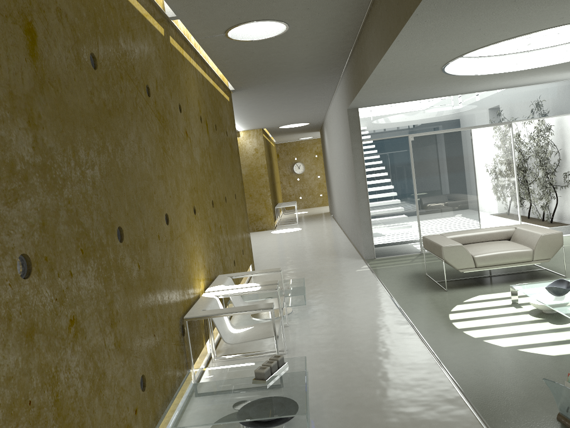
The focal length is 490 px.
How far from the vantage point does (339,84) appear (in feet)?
31.2

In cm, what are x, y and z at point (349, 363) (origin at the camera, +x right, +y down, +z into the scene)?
(56, 129, 425)

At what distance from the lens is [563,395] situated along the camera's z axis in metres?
2.85

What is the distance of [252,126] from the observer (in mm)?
15101

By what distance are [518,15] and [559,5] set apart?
288 millimetres

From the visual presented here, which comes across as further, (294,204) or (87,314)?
(294,204)

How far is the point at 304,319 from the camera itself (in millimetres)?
5715

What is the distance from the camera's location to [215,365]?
4.62 m

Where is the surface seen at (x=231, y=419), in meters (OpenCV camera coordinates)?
(-0.31, 1.20, 2.88)

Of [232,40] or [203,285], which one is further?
[232,40]

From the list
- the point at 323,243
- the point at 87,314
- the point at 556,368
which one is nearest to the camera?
the point at 87,314

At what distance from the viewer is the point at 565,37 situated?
6.35 m

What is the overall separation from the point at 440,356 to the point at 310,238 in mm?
8713

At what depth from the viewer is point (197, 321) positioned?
14.6 feet

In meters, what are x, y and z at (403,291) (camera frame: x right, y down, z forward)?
(1.54, 1.00, 6.41)

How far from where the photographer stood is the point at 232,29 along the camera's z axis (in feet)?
18.5

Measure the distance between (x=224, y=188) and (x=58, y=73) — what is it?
4488 millimetres

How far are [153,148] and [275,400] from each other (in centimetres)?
203

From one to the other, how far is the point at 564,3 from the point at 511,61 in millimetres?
3172

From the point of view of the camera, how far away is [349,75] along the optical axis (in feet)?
25.5

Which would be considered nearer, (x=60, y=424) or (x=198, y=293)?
(x=60, y=424)

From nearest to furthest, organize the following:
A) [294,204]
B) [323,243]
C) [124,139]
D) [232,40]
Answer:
[124,139]
[232,40]
[323,243]
[294,204]

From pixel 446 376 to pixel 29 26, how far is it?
3.51m
